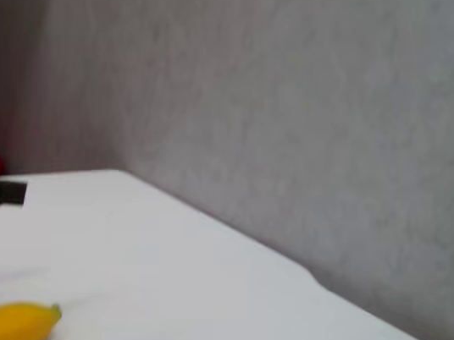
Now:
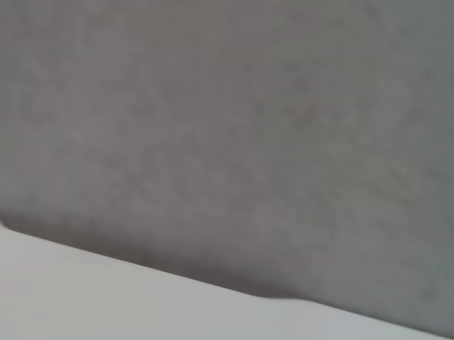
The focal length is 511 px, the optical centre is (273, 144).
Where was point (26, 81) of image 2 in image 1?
[349, 144]
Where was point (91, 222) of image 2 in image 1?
[396, 294]
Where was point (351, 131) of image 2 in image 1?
out of view
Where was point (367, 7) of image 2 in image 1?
out of view
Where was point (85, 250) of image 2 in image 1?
[385, 320]
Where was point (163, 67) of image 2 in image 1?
out of view
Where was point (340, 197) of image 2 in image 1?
out of view
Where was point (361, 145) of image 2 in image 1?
out of view
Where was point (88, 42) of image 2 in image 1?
[421, 114]
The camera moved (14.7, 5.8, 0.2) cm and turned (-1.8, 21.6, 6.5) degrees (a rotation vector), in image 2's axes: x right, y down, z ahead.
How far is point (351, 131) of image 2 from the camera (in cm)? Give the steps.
Match in image 1: out of view, so can't triangulate
Estimated depth ~ 52.4 cm
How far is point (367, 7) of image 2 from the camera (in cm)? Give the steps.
Match in image 1: out of view, so can't triangulate
Estimated depth ~ 50.1 cm
